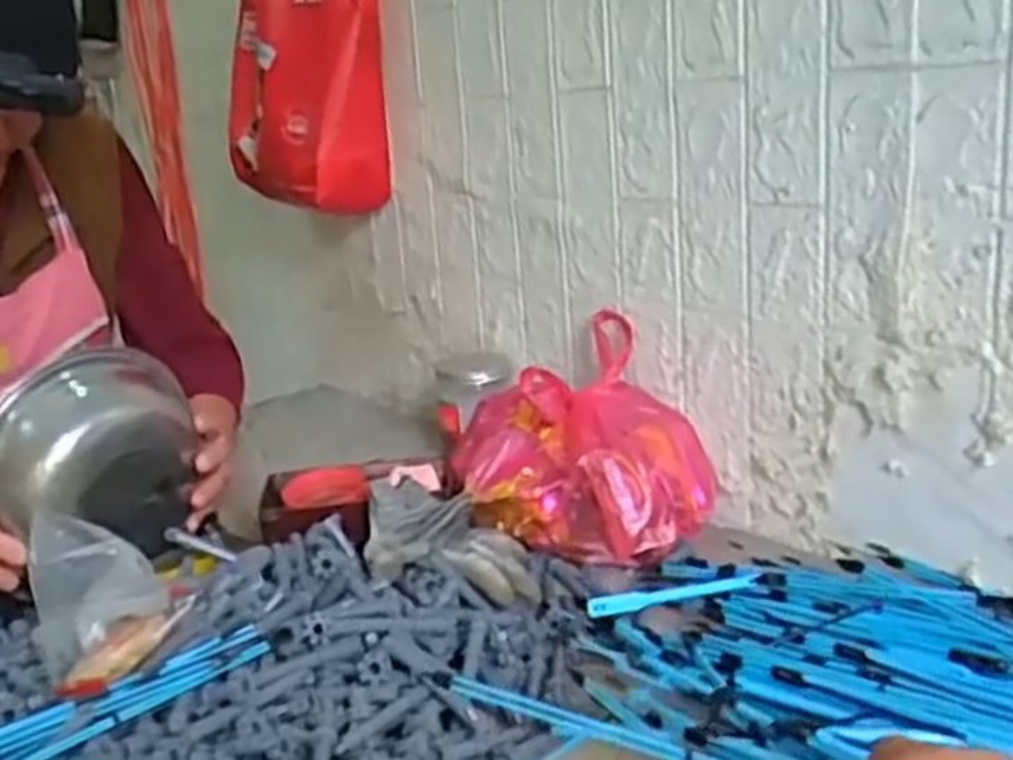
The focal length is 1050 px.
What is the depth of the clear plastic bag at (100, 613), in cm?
71.7
